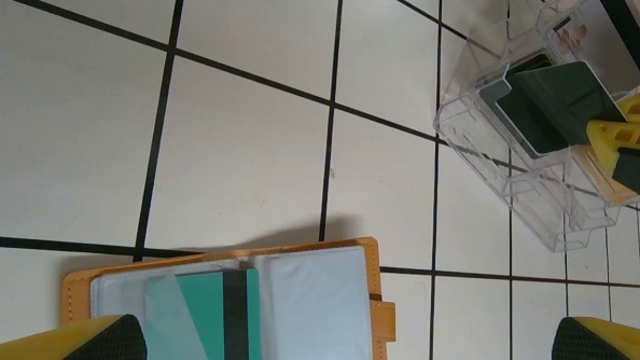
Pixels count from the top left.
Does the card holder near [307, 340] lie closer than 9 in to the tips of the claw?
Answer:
Yes
